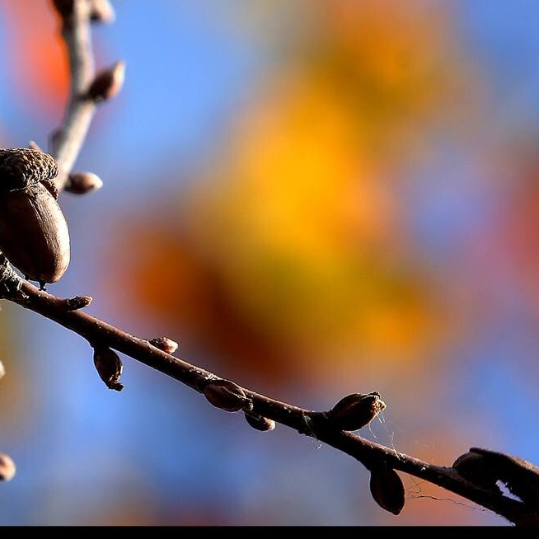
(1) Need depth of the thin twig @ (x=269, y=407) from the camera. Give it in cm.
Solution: 14.1 centimeters
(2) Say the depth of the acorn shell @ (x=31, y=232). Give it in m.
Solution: 0.143 meters
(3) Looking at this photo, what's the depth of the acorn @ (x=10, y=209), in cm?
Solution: 14.3 centimeters
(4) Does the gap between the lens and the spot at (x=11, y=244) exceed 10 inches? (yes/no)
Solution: No
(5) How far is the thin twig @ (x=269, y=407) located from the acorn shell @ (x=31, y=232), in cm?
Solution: 3.5 centimeters
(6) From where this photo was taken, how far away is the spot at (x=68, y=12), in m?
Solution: 0.212 meters
